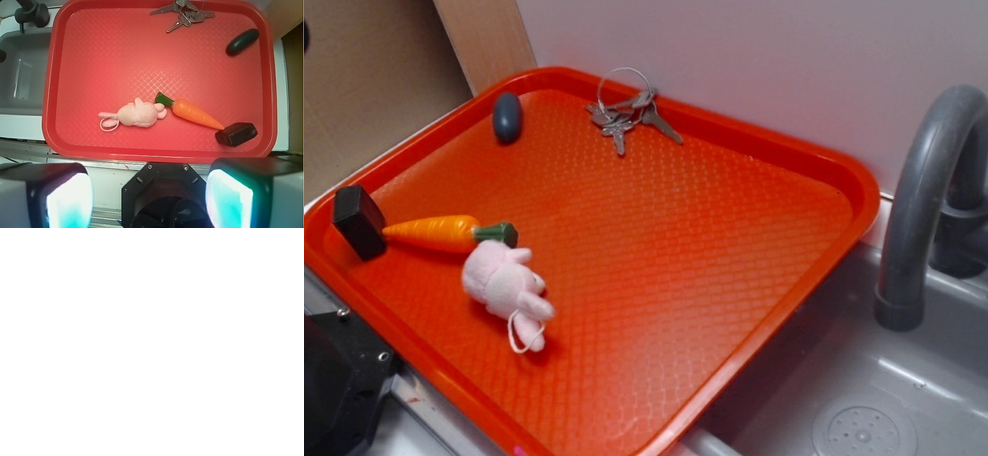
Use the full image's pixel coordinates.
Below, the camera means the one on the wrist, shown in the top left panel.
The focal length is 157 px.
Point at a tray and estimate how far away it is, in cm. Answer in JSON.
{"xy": [50, 128], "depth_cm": 29.9}
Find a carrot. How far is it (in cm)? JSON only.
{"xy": [195, 112], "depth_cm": 28.6}
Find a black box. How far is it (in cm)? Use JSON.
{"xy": [237, 135], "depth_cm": 24.8}
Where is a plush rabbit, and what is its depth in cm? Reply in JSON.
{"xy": [138, 115], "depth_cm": 28.4}
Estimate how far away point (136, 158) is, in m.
0.282
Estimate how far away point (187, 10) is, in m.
0.317
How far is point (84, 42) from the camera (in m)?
0.323
